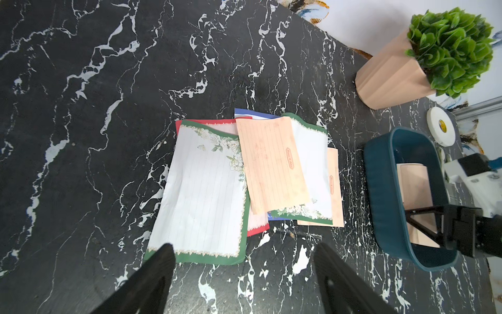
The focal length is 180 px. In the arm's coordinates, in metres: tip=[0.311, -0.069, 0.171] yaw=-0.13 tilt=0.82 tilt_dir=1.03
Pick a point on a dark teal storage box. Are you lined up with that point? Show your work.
Dark teal storage box: pixel (380, 190)
Spot straight below the gripper: (200, 225)
Error right in the image ≈ 0.325 m
Error up in the image ≈ 0.045 m
Image right, in the arm's axes = (cos(yaw), sin(yaw)) = (cos(-0.13), sin(-0.13)) = (0.992, -0.130)
Image up, in the arm's axes = (-sin(yaw), cos(yaw)) = (0.130, 0.992)
Move = error right * image right + error up * image up = 0.325 * (0.992, -0.130) + 0.045 * (0.130, 0.992) = (0.328, 0.002) m
Target = tip + move = (0.311, -0.069) + (0.328, 0.002) = (0.639, -0.067) m
Length of the move = sqrt(0.328^2 + 0.002^2) = 0.328 m
Lined up (within 0.02 m)? 0.328 >= 0.02, so no
